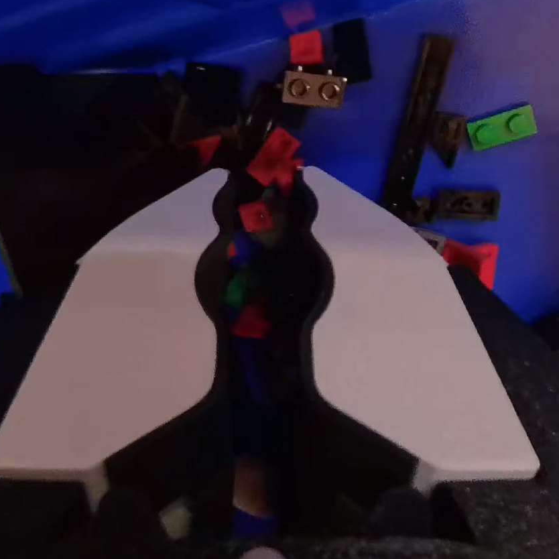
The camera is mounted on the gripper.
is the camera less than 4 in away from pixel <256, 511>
No
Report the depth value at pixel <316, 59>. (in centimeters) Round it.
13 cm
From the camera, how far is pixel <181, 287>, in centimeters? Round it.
9 cm
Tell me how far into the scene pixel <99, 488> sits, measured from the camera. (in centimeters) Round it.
7 cm
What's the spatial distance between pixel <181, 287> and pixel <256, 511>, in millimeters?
116 mm
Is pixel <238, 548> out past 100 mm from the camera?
No
